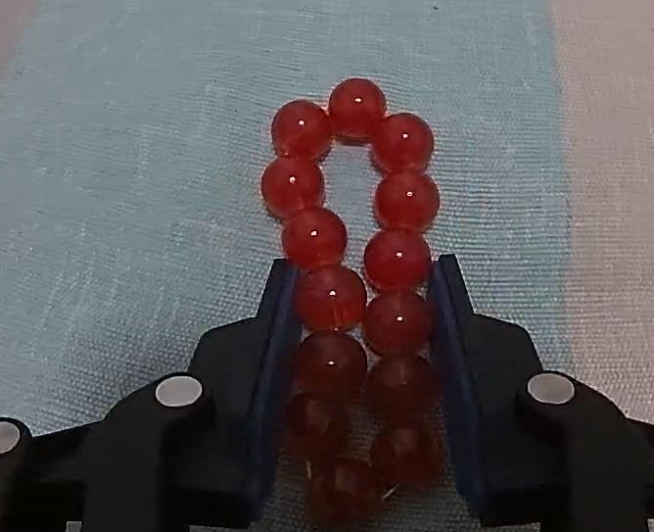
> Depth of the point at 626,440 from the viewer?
6.9 cm
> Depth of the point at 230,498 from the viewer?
7.1 cm
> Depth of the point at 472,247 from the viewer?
12.5 cm
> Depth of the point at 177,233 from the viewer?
12.8 cm
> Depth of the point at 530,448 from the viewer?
7.4 cm
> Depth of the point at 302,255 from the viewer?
12.1 cm
